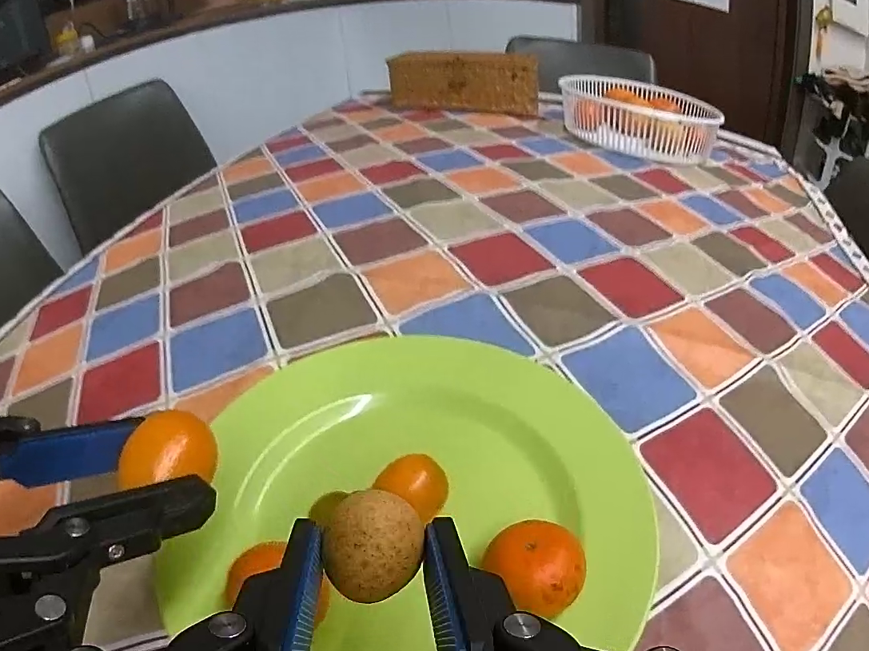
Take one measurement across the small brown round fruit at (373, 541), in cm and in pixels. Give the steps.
Real size: about 2.7 cm
Edge pixels: (373, 490), (373, 601)
Size in pixels = 601 - 490 = 111 px
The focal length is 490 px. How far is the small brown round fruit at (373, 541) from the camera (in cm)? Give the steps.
Depth = focal length * real size / size in pixels = 490 * 2.7 / 111 = 11.9 cm
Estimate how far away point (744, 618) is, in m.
0.158
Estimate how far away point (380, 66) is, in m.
1.588
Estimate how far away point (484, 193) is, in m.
0.460
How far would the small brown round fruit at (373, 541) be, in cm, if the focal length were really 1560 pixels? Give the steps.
Depth = focal length * real size / size in pixels = 1560 * 2.7 / 111 = 37.9 cm
